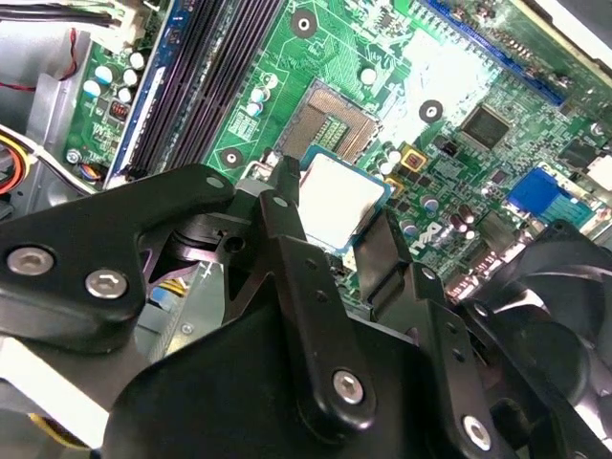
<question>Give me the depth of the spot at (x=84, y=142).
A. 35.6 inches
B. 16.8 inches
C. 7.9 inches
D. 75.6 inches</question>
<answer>C.</answer>
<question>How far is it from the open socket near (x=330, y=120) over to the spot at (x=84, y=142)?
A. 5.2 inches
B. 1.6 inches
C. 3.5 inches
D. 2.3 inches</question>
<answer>A.</answer>
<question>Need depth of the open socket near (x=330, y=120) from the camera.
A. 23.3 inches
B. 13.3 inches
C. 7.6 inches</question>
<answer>C.</answer>
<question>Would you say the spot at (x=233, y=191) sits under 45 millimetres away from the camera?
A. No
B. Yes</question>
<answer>A.</answer>
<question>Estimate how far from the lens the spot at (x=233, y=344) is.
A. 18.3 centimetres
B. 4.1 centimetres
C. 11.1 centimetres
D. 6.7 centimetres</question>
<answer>D.</answer>
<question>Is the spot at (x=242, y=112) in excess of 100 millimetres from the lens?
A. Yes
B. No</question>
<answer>A.</answer>
